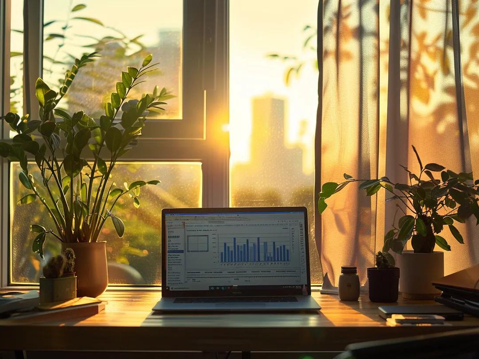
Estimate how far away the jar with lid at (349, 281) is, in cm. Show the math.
Edge pixels: (349, 266), (348, 301)
True size: about 11.4 cm
Size in the image = sqrt((349 - 348)^2 + (301 - 266)^2) = 35 px
Focal length: about 520 px
Depth = focal length * true size / size in the image = 520 * 11.4 / 35 = 169.4 cm
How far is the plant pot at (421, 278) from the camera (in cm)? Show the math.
Edge pixels: (421, 253), (421, 299)
True size: about 14.8 cm
Size in the image = 299 - 253 = 46 px
Depth = focal length * true size / size in the image = 520 * 14.8 / 46 = 167.3 cm
